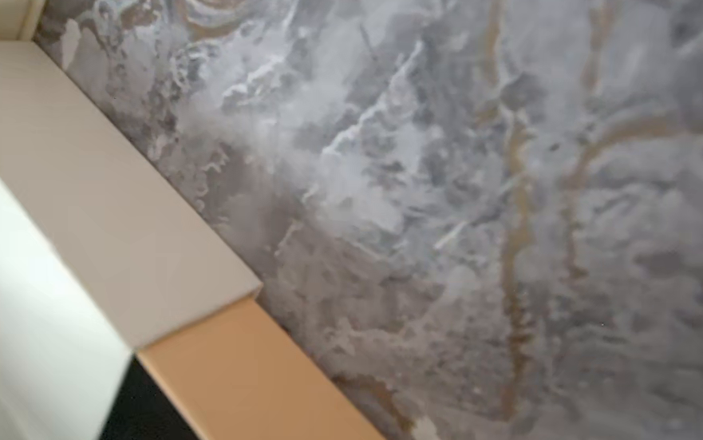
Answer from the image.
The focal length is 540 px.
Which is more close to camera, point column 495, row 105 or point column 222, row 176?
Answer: Point column 495, row 105.
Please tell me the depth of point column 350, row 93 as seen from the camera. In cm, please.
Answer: ~9.3 cm.
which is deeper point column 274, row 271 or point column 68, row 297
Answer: Point column 274, row 271.
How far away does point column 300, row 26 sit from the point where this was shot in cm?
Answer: ~9.5 cm.
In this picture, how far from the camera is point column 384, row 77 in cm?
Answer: ~9.0 cm.
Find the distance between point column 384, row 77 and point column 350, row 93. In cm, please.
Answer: ~0.6 cm.
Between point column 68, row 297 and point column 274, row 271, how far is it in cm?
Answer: ~4.0 cm.
